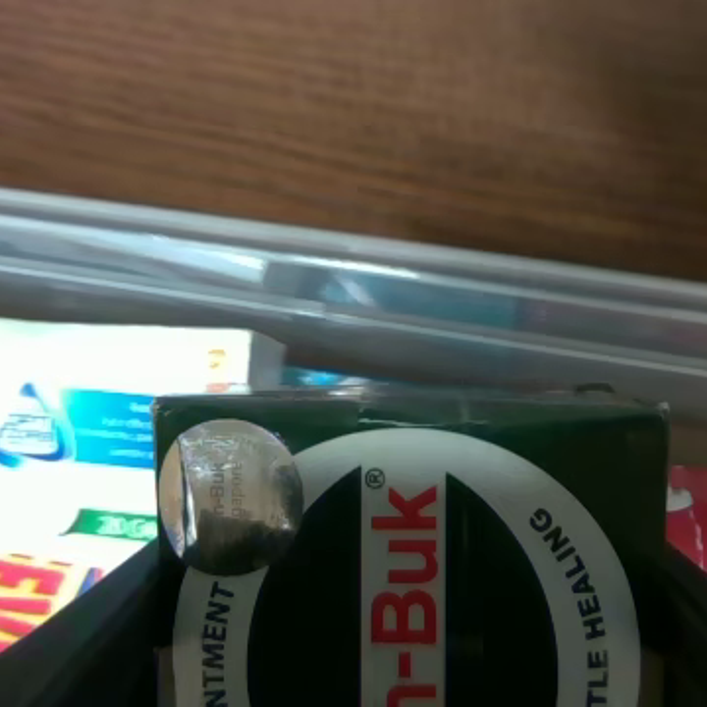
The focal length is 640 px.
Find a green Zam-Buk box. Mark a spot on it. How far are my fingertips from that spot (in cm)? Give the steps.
Where the fingertips would meet: pixel (413, 584), depth ~ 9.5 cm
Green Zam-Buk box: pixel (413, 531), depth ~ 7.4 cm
Forward = object depth - fingertip depth = 7.4 - 9.5 = -2.1 cm
Right of the fingertips ~ 0.0 cm
Down from the fingertips ~ -1.4 cm
Distance = sqrt(forward**2 + right**2 + down**2) = sqrt((-2.1)**2 + 0.0**2 + (-1.4)**2) = 2.5 cm
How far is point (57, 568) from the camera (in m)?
0.13
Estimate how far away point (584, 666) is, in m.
0.07
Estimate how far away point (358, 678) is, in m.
0.07
